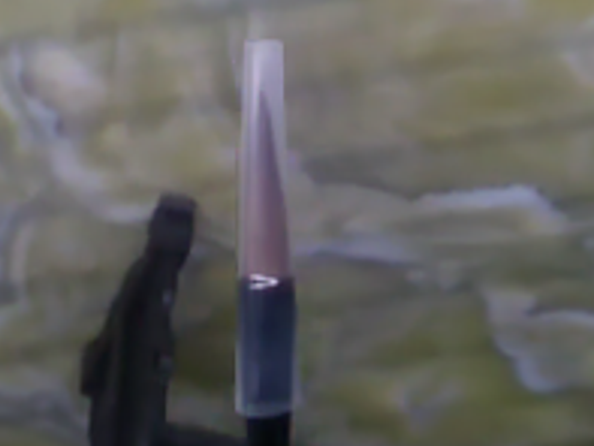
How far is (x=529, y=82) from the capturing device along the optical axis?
0.50 meters

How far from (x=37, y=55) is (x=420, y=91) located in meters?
0.14

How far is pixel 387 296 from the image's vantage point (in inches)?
22.63

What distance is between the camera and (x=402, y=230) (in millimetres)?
548

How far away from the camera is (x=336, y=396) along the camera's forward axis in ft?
2.03

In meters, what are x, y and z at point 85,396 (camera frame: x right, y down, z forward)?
(-0.094, 0.076, 0.612)

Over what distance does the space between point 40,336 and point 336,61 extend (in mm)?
188

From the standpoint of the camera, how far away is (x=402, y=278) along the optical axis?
0.57 m

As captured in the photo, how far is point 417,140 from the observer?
0.52 m

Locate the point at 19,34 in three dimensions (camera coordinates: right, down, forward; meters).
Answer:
(-0.097, -0.066, 0.471)

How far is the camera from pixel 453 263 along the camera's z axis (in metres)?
0.56

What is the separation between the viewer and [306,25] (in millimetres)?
475

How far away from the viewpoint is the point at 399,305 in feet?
1.90

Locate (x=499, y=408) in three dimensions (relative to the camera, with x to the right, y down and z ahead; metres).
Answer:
(0.092, 0.084, 0.630)
